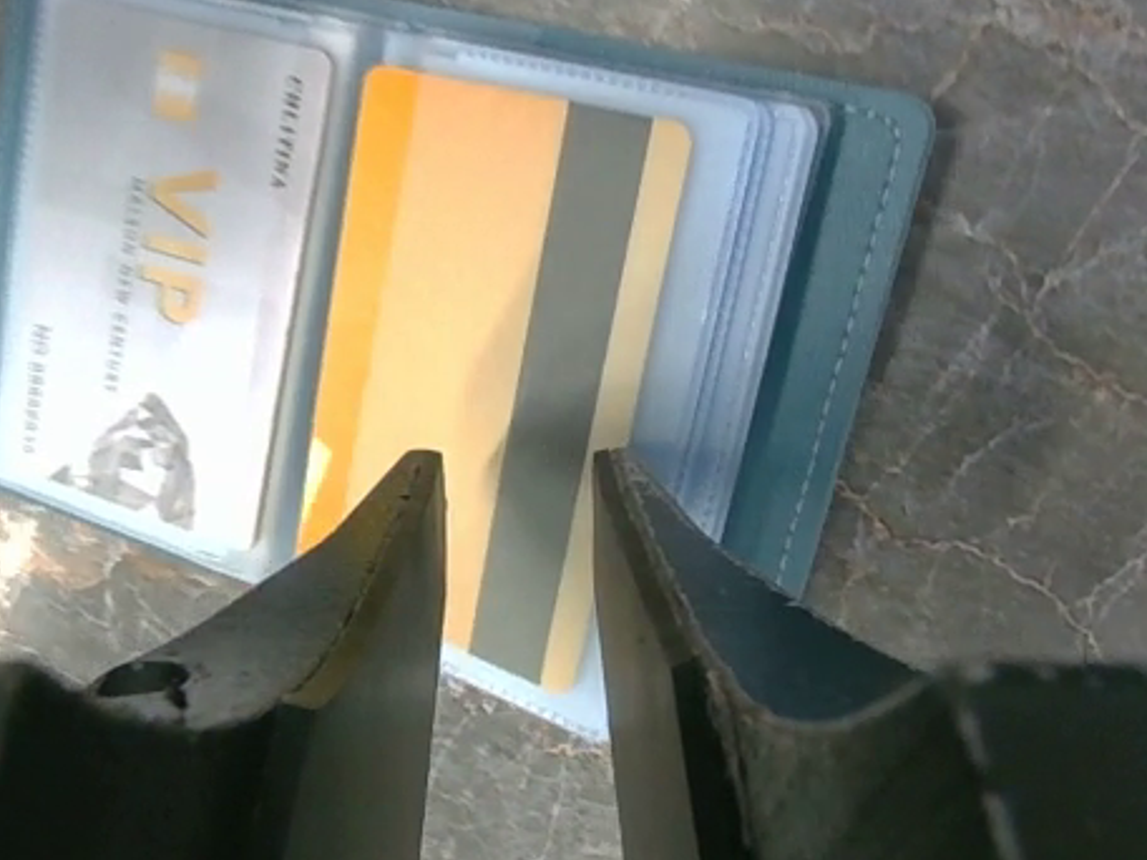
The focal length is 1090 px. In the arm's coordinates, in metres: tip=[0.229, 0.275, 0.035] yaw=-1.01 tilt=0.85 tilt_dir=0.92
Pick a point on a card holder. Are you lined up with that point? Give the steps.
Card holder: pixel (609, 267)
Where the gripper would land if lowered vertically: (556, 450)
Error right in the picture ≈ 0.009 m
Error up in the picture ≈ 0.027 m
Picture right, in the arm's axes = (cos(yaw), sin(yaw)) = (cos(-1.01), sin(-1.01)) = (0.532, -0.847)
Picture up, in the arm's axes = (-sin(yaw), cos(yaw)) = (0.847, 0.532)
Move = error right × picture right + error up × picture up = 0.009 × (0.532, -0.847) + 0.027 × (0.847, 0.532) = (0.028, 0.007) m
Goal = tip + move = (0.229, 0.275) + (0.028, 0.007) = (0.257, 0.282) m
Length of the move = √(0.028² + 0.007²) = 0.029 m
Lined up (within 0.02 m)? 0.029 ≥ 0.02, so no
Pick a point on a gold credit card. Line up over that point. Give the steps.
Gold credit card: pixel (514, 184)
Where the gripper would land if lowered vertically: (556, 450)
Error right in the picture ≈ -0.006 m
Error up in the picture ≈ 0.039 m
Picture right, in the arm's axes = (cos(yaw), sin(yaw)) = (cos(-1.01), sin(-1.01)) = (0.532, -0.847)
Picture up, in the arm's axes = (-sin(yaw), cos(yaw)) = (0.847, 0.532)
Move = error right × picture right + error up × picture up = -0.006 × (0.532, -0.847) + 0.039 × (0.847, 0.532) = (0.030, 0.026) m
Goal = tip + move = (0.229, 0.275) + (0.030, 0.026) = (0.259, 0.301) m
Length of the move = √(0.030² + 0.026²) = 0.040 m
Lined up to begin with (within 0.02 m)? 0.040 ≥ 0.02, so no
